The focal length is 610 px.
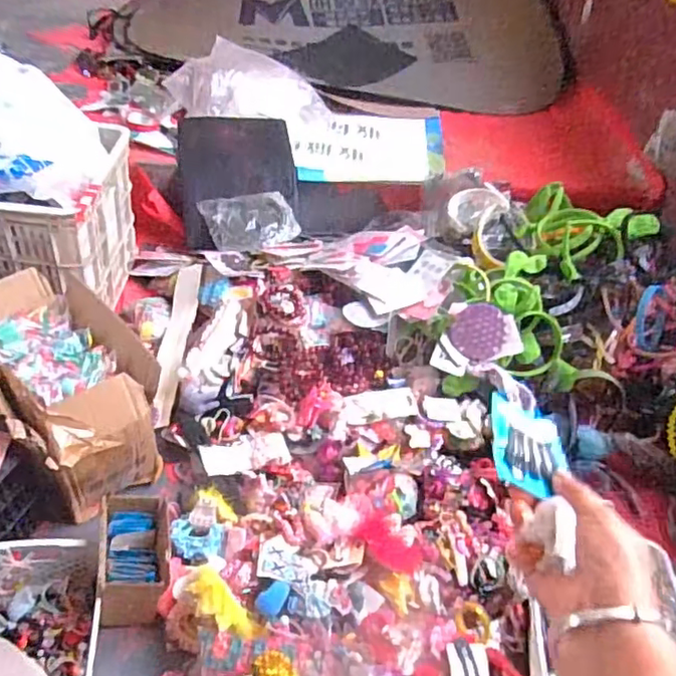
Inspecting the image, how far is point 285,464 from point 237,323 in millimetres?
307

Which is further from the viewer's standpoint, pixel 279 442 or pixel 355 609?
pixel 279 442

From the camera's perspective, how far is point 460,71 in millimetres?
2103

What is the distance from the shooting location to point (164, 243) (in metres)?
1.446

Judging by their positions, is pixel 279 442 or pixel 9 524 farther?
pixel 279 442

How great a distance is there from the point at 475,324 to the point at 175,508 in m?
0.618

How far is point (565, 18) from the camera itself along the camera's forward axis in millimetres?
2291

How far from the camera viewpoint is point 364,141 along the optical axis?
1704 mm

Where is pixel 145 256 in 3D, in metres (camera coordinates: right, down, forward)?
(-0.460, -0.192, 1.434)

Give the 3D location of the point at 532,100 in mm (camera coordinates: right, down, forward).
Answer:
(610, -747, 2039)

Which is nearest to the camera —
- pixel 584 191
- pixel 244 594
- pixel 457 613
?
pixel 244 594

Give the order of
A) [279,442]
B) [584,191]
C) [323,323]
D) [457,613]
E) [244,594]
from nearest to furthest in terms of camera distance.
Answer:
[244,594], [457,613], [279,442], [323,323], [584,191]

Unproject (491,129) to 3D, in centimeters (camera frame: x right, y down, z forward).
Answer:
(42.6, -58.4, 179.8)

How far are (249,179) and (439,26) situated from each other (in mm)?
1189

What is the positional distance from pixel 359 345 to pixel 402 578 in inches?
17.77

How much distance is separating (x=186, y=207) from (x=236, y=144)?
20.6cm

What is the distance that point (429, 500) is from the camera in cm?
101.7

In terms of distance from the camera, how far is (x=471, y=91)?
2.030m

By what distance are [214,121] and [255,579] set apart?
1.157m

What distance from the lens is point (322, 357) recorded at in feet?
3.791

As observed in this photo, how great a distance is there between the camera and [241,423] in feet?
3.631

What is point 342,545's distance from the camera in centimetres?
89.0

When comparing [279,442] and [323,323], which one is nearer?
[279,442]
